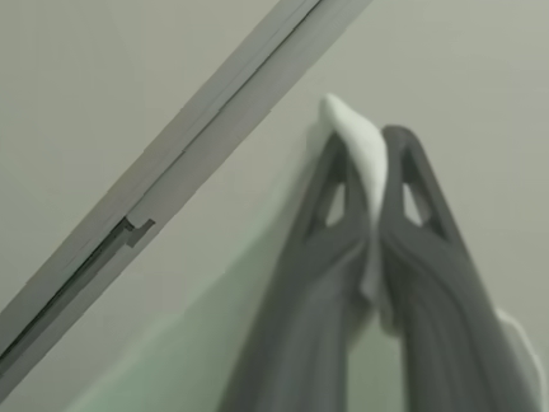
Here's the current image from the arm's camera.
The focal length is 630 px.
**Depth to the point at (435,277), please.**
~2.8 inches

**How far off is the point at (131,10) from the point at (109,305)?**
~12.2 inches

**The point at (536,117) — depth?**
~28.3 inches

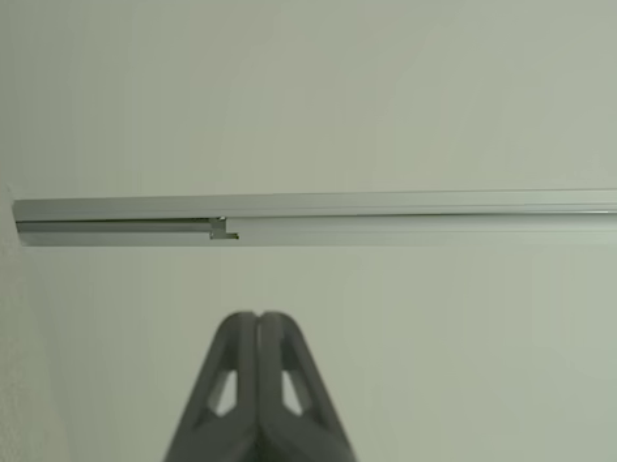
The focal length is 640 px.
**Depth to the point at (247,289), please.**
~32.5 inches

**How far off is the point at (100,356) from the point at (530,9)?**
~26.5 inches

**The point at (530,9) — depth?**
~27.4 inches

